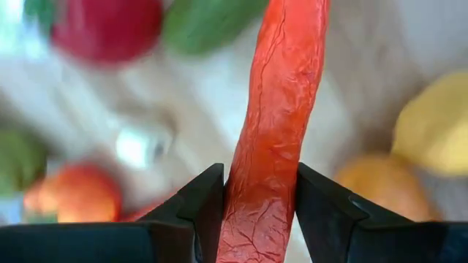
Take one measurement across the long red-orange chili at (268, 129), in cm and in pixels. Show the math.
Actual span ≈ 2.2 cm
Endpoints: (244, 125), (303, 137)
Apparent span = √((303 - 244)² + (137 - 125)²) = 60 px
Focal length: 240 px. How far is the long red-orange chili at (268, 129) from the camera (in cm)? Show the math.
Depth = focal length · actual span / apparent span = 240 · 2.2 / 60 = 8.8 cm
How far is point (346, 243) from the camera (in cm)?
6.1
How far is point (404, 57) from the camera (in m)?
0.140
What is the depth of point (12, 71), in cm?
21.2
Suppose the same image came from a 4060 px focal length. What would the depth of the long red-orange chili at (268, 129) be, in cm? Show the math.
Depth = focal length · actual span / apparent span = 4060 · 2.2 / 60 = 148.9 cm
